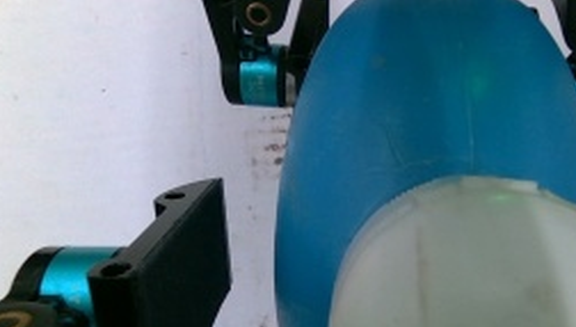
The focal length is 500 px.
<question>How far into the scene is pixel (270, 126), counting from the camera? Use a full sentence.</question>
<answer>The distance from the camera to pixel (270, 126) is 399 mm.</answer>
<question>what's the real distance pixel (115, 181) to the white cap @ (492, 325)
Use a full sentence.</question>
<answer>The estimated distance from the white cap @ (492, 325) to pixel (115, 181) is 405 mm.</answer>
<question>distance pixel (106, 62) and pixel (300, 234)
Use a full sentence.</question>
<answer>Pixel (106, 62) and pixel (300, 234) are 389 mm apart.</answer>
<question>Give me the depth of the white cap @ (492, 325). Use a full sentence.</question>
<answer>From the lens, the white cap @ (492, 325) is about 44 mm away.</answer>
